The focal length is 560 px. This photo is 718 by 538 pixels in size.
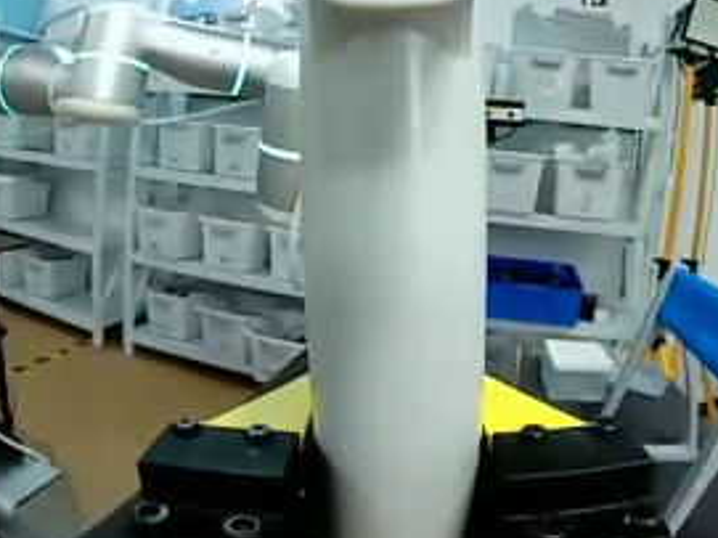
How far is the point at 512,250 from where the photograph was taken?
2645 millimetres

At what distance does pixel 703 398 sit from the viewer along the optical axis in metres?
2.176

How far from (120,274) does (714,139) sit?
10.059 ft

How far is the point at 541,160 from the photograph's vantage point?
196.4 cm

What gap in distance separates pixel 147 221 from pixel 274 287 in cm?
71.9

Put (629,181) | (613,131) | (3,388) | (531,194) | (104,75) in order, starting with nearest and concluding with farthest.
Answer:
1. (104,75)
2. (3,388)
3. (613,131)
4. (531,194)
5. (629,181)

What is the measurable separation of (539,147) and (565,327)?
83.7 centimetres

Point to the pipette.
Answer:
[390,221]

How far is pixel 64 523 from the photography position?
1150 millimetres

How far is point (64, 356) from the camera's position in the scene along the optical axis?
2.546 metres

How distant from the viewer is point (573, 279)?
7.528ft

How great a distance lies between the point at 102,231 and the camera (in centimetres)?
259.9

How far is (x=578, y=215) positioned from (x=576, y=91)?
1.706 ft

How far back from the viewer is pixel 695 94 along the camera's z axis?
5.967 feet

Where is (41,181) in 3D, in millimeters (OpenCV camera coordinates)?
(-1982, -461, 3041)

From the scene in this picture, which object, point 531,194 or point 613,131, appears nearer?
point 613,131

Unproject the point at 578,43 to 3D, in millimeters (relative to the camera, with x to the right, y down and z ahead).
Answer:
(1063, -1066, 2389)

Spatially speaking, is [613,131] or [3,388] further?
[613,131]
